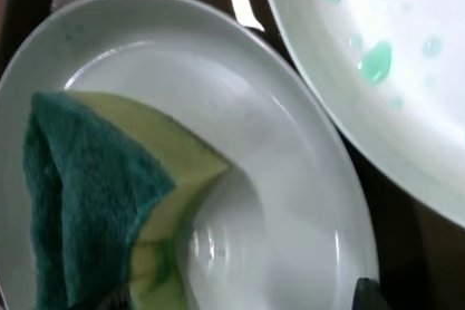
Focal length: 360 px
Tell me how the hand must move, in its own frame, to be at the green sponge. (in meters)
0.037 to the left, 0.022 up, 0.029 forward
